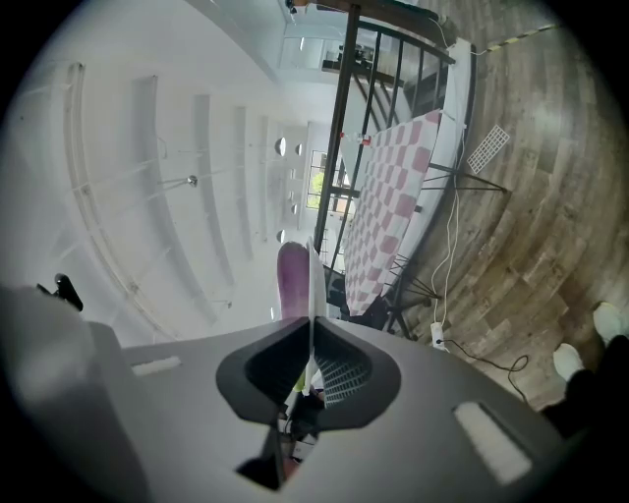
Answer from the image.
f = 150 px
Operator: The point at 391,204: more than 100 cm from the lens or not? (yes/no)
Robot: No.
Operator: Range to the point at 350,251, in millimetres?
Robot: 1181
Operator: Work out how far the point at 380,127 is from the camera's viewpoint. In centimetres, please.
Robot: 185.8
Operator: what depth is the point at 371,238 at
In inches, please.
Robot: 30.8
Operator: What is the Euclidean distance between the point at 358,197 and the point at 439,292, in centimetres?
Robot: 105.4
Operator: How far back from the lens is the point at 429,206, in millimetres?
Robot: 1122
